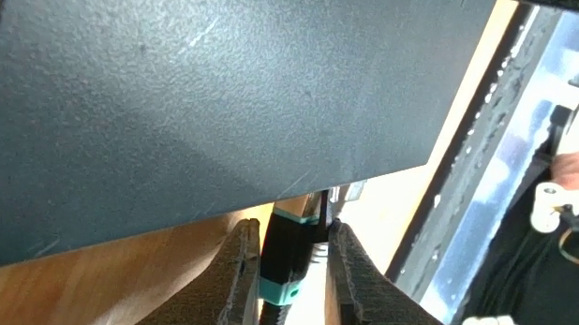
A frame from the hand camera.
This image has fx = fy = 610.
How much further from the camera does the point at (319, 21) appear to be than the point at (101, 80)?
a. 3.2 centimetres b. 1.1 centimetres c. 1.9 centimetres
a
How far away does the point at (362, 262) sit from the point where this was shot?
a. 11.4 centimetres b. 7.1 centimetres
a
Can you tell me whether the point at (438, 85) or the point at (561, 127) is closer to the camera?
a. the point at (438, 85) b. the point at (561, 127)
a
